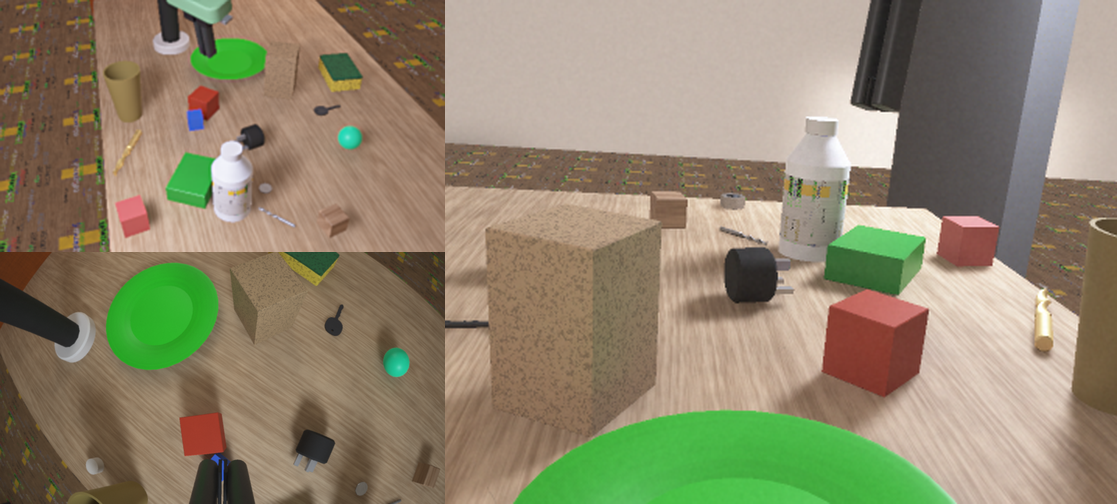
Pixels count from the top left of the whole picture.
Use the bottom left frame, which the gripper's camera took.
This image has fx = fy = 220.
Question: Which has the larger depth value, the cube near (203,434) or the box near (266,295)?
Answer: the cube

Question: Where along the depth axis is the ball near (396,362), counting from the camera? Spell it out.
Answer: nine inches

Question: Nearer to camera: the charger near (314,448), or the cap near (94,465)?
Answer: the charger

Question: Which lies at the greater depth: the key near (334,323) or the spot at pixel (197,450)?
Answer: the key near (334,323)

Question: How far does the key near (334,323) sit from the ball near (396,362)? Spell it out.
Answer: four inches

Question: Give the depth of the plate near (162,316) relative to the camera. Spell it out.
Answer: thirteen inches

Question: Is the spot at pixel (181,395) at a shallower depth than the spot at pixel (370,253)? Reply YES or NO.
Answer: YES

Question: The spot at pixel (224,276) and the spot at pixel (336,382): which of them is farther from the lens?
Answer: the spot at pixel (224,276)

